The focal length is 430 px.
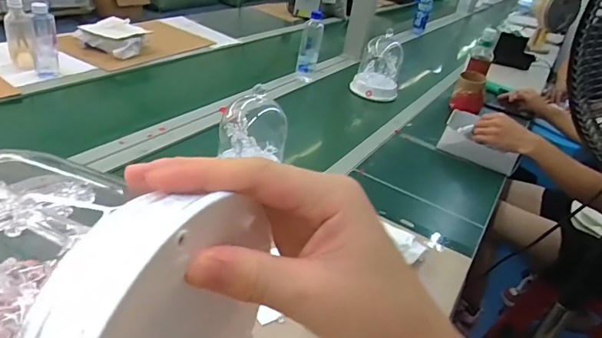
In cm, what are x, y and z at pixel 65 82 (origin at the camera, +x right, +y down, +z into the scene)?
(-63.5, -23.3, 117.1)

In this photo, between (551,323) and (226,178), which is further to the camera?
(551,323)

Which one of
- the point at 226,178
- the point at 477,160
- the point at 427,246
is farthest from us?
the point at 477,160

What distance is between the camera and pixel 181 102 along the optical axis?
4.676 feet

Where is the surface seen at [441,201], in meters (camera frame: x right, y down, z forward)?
(0.386, 0.090, 1.194)

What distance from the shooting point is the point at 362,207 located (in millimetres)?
219

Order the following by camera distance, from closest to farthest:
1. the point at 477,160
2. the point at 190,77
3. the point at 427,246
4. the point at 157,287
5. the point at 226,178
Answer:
the point at 157,287, the point at 226,178, the point at 427,246, the point at 477,160, the point at 190,77

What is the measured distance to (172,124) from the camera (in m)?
0.988

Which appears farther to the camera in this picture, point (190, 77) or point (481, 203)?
point (190, 77)

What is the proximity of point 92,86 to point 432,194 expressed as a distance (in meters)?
1.003

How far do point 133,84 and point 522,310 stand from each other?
1.262 metres

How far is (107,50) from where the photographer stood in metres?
1.341

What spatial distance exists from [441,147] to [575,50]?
61.7cm

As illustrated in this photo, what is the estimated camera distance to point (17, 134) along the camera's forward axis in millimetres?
1086

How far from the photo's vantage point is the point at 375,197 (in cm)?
101.6

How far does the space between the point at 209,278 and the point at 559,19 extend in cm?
263.8

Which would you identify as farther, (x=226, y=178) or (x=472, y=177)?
(x=472, y=177)

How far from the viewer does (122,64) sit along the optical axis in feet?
4.294

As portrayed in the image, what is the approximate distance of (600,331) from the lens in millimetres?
1214

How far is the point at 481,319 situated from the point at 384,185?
0.946 meters

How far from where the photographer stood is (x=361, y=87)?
56.62 inches

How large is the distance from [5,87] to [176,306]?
3.749 ft

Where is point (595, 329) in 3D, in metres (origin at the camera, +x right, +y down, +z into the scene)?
(0.828, 0.450, 1.220)
